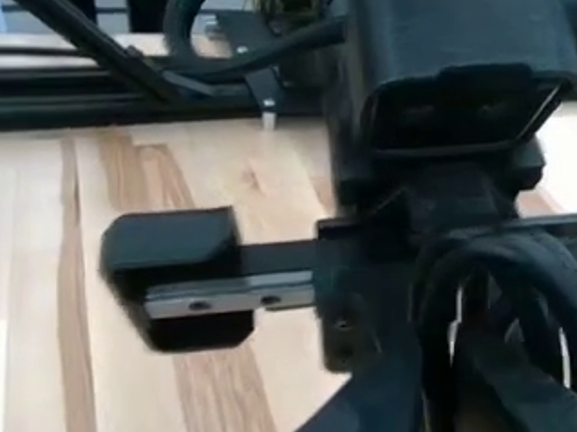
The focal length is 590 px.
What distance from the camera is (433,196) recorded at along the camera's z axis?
159 millimetres

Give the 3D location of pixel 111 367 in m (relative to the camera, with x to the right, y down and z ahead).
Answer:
(-0.101, 0.089, 0.359)

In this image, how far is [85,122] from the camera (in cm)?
55.2

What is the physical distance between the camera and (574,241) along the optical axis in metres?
0.16

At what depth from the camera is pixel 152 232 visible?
16.0cm

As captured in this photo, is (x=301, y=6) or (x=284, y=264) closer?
(x=284, y=264)

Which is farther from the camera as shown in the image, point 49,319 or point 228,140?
point 228,140

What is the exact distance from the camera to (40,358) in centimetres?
36.2

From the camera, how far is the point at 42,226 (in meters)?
0.45

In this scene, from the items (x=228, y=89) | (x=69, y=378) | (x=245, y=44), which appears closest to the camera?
(x=69, y=378)

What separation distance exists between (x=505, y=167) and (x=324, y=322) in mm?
68

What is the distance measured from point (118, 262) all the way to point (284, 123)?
1.468 feet

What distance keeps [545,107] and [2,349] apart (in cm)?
33.7

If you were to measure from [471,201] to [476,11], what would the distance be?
5.1 centimetres

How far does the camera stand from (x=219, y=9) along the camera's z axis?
74.7 cm

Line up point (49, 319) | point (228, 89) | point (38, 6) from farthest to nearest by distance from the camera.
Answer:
1. point (228, 89)
2. point (38, 6)
3. point (49, 319)

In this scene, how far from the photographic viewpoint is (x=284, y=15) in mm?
557

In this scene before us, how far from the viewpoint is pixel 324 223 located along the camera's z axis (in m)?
0.17

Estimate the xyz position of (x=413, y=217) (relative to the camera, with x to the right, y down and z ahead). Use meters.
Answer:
(0.034, 0.001, 0.157)

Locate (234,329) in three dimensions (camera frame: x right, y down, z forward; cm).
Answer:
(-1.7, 3.7, 19.2)

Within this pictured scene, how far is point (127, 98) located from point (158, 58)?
0.353 feet

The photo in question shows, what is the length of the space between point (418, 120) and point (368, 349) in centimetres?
6.1

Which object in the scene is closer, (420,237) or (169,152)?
(420,237)
